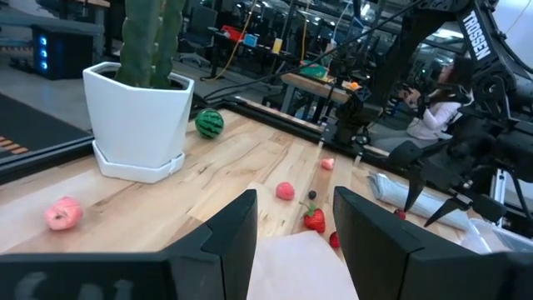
After a horizontal flip (left swapped with right), which half of the image would the white pot at 139,116 be in, left or right?
Answer:
Right
Would the part of the cloth at 389,191 be in the half of this photo touching the neighbouring image if the neighbour went on the right?
Answer:
Yes
